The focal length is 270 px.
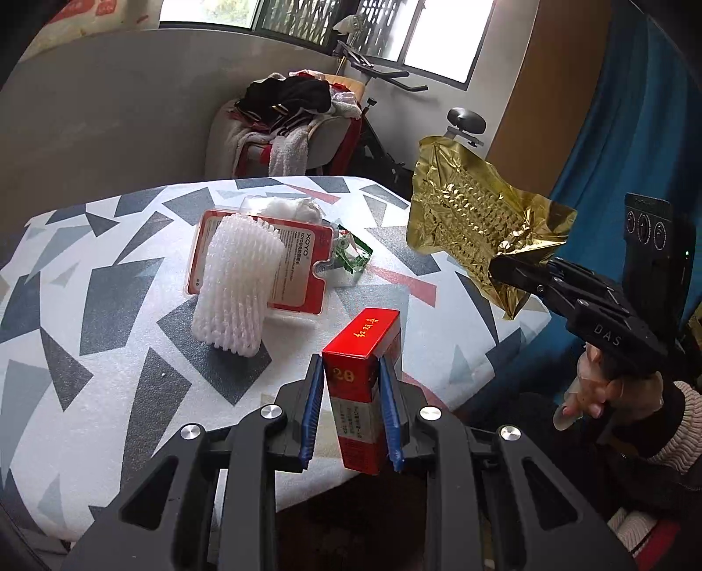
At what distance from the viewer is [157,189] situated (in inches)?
16.89

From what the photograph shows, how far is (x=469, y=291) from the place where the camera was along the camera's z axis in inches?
16.05

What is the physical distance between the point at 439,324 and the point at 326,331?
0.490 feet

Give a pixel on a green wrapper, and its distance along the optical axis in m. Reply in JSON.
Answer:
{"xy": [351, 257], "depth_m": 0.366}

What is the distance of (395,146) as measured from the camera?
59.03 inches

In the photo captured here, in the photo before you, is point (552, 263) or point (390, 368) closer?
point (390, 368)

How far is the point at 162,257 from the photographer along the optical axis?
0.980ft

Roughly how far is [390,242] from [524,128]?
2.642ft

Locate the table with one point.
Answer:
(110, 387)

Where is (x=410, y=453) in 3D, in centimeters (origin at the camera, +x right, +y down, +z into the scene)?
(1.8, 4.7, 6.7)

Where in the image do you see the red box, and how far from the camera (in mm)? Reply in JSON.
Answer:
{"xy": [361, 387], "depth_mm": 116}

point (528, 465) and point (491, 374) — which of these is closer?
point (528, 465)

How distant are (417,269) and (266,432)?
378 mm

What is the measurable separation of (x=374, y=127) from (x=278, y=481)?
181.2 cm

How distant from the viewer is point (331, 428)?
0.21 m

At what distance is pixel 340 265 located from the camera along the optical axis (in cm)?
37.2

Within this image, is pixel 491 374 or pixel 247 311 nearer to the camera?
pixel 247 311

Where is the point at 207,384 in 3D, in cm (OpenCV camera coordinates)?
(-12.3, 8.0, 20.2)

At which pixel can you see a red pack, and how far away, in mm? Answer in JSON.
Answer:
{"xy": [303, 264], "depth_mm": 288}

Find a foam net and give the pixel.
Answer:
(237, 286)

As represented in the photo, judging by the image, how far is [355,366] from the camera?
114mm

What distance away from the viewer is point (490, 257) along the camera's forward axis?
17.5 centimetres
